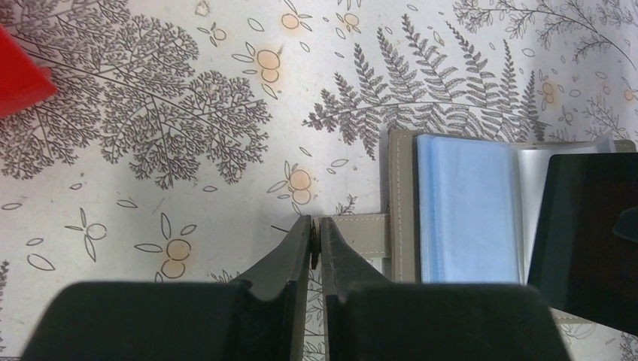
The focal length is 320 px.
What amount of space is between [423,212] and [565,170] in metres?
0.085

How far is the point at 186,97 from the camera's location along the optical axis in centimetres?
14.2

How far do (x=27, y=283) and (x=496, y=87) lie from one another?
0.248 metres

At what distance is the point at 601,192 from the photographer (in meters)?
0.159

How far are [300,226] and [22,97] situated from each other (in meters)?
0.100

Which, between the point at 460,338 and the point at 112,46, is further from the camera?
the point at 112,46

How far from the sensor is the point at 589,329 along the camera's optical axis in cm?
19.9

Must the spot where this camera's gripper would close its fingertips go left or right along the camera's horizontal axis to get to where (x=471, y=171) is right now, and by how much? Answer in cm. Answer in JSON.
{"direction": "right", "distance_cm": 8.1}

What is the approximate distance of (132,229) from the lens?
13.1 centimetres

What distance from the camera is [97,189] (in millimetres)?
128

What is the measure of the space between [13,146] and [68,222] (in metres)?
0.035

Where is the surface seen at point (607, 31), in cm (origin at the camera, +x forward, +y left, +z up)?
(23.1, -20.7, 11.0)

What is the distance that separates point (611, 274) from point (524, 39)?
0.147 m

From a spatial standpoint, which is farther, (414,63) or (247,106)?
(414,63)

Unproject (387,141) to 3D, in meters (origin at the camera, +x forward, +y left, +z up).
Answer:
(0.169, -0.035, 0.022)

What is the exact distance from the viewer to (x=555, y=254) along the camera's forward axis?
0.168m

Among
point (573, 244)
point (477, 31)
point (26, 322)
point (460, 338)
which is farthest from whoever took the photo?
point (477, 31)

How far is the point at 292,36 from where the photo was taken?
6.27 inches

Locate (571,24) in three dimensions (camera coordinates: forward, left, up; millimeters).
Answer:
(221, -173, 110)

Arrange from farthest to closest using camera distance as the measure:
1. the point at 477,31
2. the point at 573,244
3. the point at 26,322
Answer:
the point at 477,31 → the point at 573,244 → the point at 26,322

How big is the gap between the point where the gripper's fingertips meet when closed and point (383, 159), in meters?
0.050

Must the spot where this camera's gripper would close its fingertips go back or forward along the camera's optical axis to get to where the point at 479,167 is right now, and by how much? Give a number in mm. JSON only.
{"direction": "forward", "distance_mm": 21}

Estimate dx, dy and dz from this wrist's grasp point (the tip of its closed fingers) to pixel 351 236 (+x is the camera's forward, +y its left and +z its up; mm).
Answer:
(7, -17, -7)

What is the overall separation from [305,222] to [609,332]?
215mm

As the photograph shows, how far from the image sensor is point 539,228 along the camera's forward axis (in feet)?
0.579

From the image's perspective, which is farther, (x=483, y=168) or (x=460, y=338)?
(x=483, y=168)

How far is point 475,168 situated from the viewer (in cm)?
16.9
